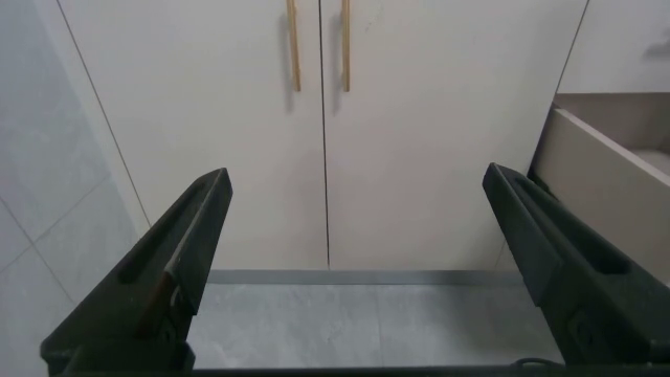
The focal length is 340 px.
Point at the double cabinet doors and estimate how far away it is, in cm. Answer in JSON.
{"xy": [419, 125], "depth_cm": 58.7}
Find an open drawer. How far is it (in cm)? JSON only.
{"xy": [607, 157], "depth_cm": 47.7}
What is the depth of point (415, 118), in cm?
58.0
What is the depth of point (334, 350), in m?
0.767
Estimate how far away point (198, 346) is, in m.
0.767
